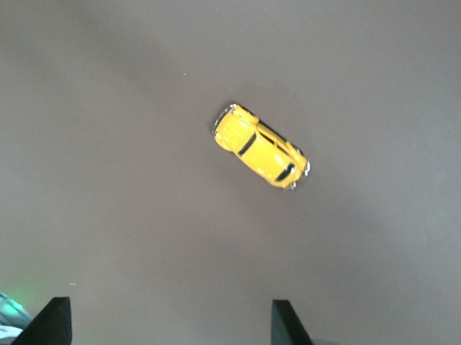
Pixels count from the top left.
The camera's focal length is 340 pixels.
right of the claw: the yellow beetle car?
yes
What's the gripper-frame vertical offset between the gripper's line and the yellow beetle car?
up: 9.1 cm
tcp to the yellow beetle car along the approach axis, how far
20.2 cm
